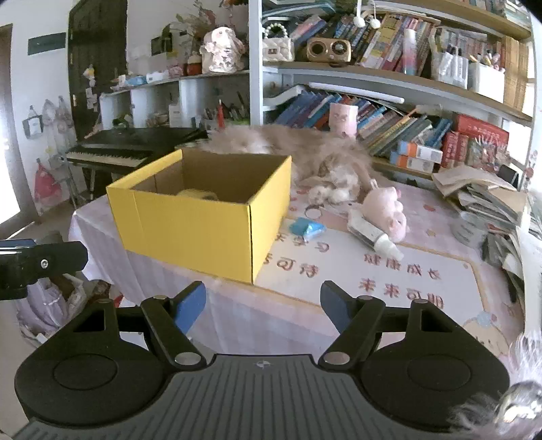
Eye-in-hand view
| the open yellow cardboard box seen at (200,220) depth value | 304 millimetres |
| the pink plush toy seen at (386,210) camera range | 407 millimetres |
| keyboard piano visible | Y |
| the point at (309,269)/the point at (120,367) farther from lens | the point at (309,269) |
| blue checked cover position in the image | not in frame |
